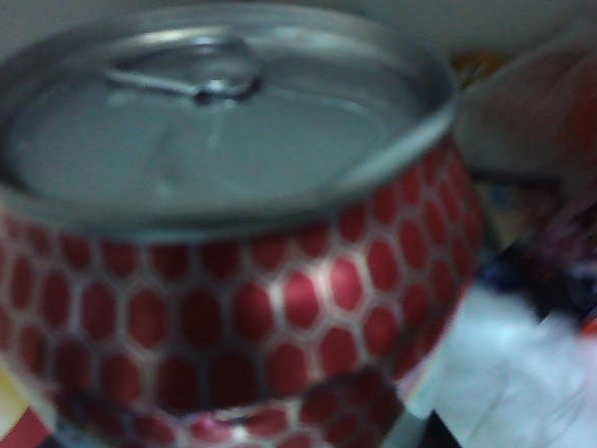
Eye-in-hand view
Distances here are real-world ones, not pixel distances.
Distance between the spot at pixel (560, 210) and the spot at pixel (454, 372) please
Roughly 7.2 inches

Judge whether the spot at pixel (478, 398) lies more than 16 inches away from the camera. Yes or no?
No

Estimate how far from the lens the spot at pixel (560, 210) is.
Roughly 15.7 inches

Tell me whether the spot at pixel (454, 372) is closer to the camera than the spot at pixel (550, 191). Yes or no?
Yes

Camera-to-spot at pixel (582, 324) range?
Roughly 13.0 inches

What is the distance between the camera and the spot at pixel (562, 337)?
Roughly 12.7 inches

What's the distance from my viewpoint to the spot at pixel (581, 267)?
Roughly 13.5 inches

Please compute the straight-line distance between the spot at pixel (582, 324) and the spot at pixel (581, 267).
Roughly 1.6 inches

